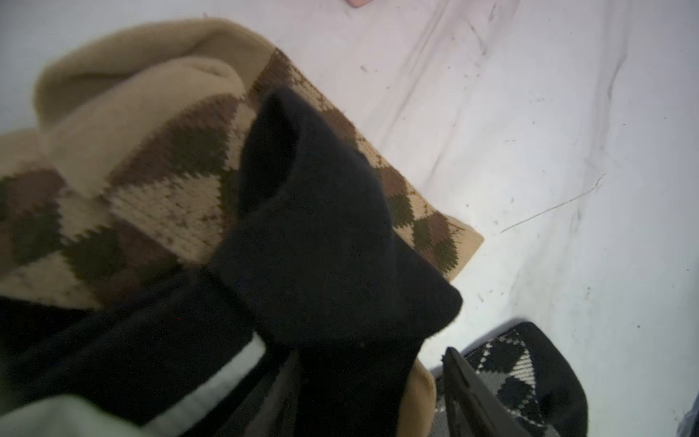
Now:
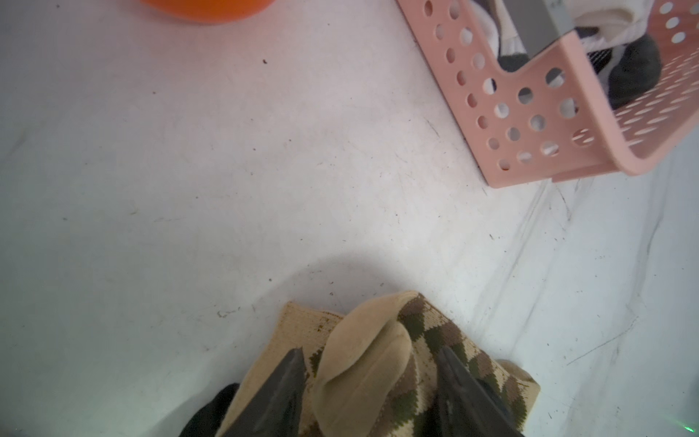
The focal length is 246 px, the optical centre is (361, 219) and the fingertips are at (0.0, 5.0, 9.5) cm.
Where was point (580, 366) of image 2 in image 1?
[522, 234]
